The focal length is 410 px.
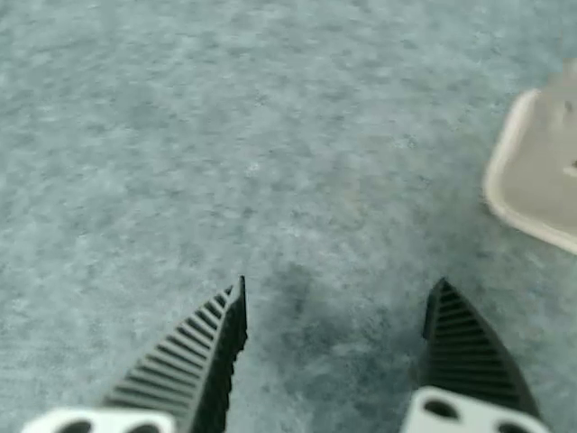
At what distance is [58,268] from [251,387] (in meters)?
0.075

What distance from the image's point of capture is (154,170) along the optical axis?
0.493 feet

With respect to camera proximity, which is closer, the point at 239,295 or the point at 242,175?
the point at 239,295

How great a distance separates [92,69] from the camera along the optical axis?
163 mm

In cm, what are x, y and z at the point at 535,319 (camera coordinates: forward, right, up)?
(13.7, 8.5, -3.5)

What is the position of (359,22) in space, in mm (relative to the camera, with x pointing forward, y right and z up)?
(171, 32, 79)

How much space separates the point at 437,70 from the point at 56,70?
15.1cm

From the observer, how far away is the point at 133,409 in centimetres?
7.8

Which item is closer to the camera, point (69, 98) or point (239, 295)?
point (239, 295)

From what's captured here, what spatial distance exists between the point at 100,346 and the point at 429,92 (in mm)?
149

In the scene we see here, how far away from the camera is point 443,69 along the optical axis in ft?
0.541

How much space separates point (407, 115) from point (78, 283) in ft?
0.433

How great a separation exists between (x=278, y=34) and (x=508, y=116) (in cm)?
9.6

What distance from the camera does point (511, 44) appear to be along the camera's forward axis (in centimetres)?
16.9

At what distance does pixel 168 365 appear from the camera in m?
0.088

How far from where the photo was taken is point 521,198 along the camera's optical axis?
146 millimetres

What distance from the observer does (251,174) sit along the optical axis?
150 millimetres

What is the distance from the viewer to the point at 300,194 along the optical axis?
0.486 ft

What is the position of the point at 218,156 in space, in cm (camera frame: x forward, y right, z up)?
(15.2, -2.3, 2.1)

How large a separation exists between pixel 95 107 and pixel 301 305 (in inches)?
4.23

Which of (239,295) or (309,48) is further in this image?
(309,48)
